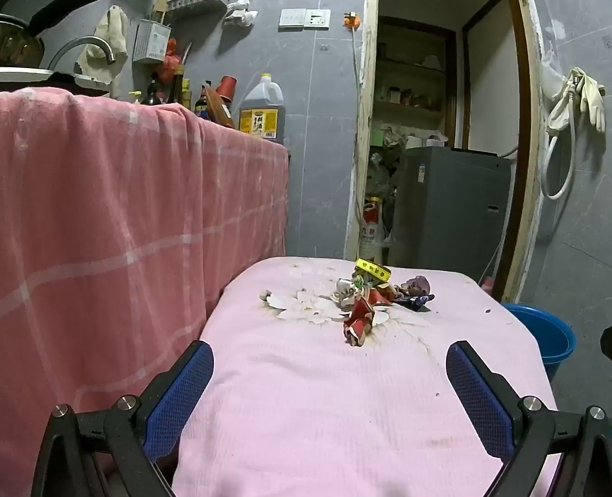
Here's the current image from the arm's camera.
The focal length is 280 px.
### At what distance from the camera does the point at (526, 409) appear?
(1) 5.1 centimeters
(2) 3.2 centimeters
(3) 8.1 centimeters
(1)

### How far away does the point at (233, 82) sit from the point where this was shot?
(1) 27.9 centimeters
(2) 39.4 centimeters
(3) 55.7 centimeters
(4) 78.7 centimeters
(4)

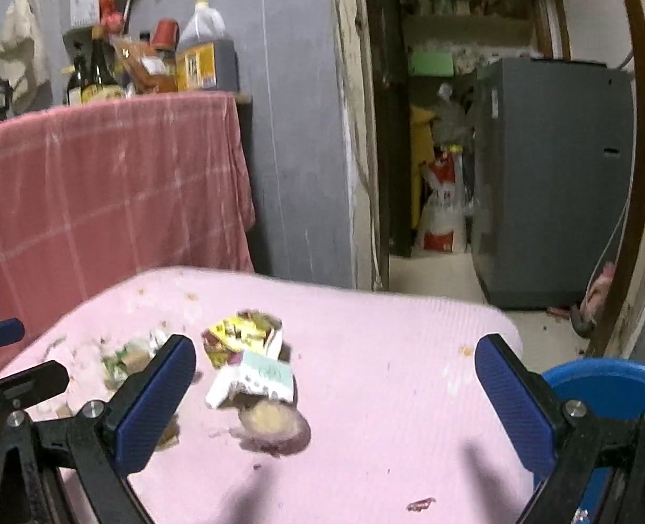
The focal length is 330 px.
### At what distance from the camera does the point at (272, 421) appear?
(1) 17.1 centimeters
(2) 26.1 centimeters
(1)

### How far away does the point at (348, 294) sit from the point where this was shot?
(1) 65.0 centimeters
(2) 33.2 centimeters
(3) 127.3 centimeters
(2)

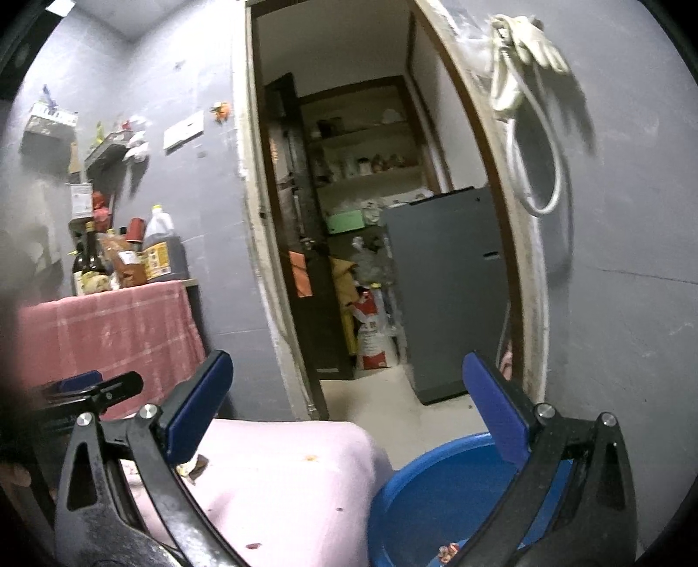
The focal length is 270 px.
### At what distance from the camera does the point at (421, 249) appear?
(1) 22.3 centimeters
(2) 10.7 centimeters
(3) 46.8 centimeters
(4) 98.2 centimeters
(4)

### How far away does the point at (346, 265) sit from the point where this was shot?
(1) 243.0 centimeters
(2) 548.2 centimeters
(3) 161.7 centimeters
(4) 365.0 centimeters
(3)

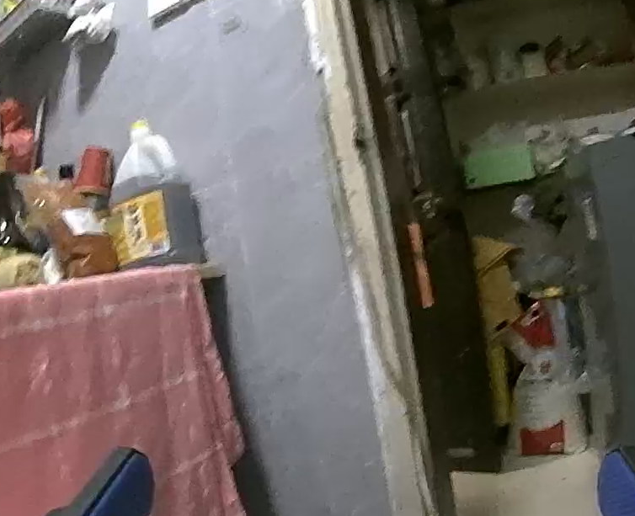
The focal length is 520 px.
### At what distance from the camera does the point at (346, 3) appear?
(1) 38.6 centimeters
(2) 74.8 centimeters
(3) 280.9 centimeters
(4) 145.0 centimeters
(2)

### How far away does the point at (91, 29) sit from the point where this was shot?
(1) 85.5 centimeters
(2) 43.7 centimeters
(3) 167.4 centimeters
(1)

